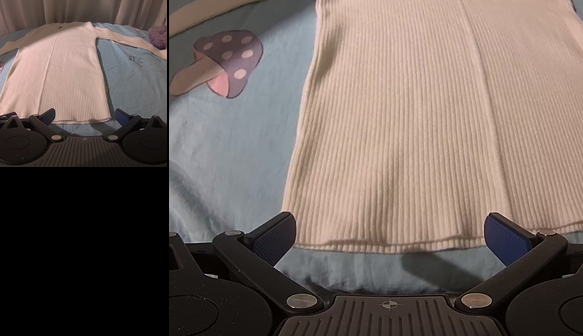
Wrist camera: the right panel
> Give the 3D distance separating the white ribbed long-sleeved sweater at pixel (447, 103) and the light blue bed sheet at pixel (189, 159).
around 268 millimetres
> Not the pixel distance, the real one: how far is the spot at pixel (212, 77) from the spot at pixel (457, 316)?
around 370 millimetres
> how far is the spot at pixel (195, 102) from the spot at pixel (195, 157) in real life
around 82 millimetres
